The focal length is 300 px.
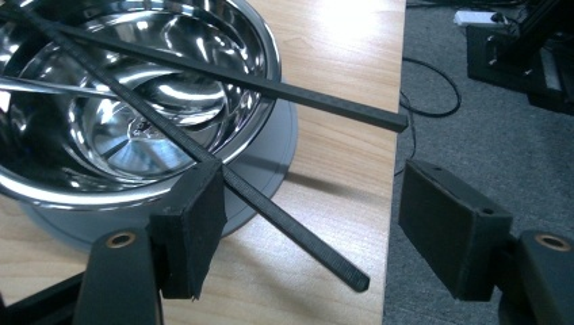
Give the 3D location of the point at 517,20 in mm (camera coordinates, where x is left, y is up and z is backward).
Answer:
(-1039, 634, -1313)

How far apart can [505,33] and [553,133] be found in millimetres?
491

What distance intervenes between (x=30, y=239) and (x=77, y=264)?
2.7cm

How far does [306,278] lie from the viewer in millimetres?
143

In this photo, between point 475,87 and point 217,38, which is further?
point 475,87

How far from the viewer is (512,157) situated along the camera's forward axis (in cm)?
97.9

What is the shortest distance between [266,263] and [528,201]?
1082 mm

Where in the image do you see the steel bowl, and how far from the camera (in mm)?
(257, 41), 145 mm

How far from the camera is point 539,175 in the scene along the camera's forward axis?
37.64 inches

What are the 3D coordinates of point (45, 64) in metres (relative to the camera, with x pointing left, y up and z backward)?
(0.122, 0.049, -0.147)

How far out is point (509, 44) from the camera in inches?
45.44

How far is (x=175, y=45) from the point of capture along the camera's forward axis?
0.567 ft

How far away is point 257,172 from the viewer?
0.161 metres

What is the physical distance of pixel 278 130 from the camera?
0.175m

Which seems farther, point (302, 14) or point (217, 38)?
point (302, 14)

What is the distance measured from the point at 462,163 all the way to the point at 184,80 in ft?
3.282

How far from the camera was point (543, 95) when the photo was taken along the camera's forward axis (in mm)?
1111
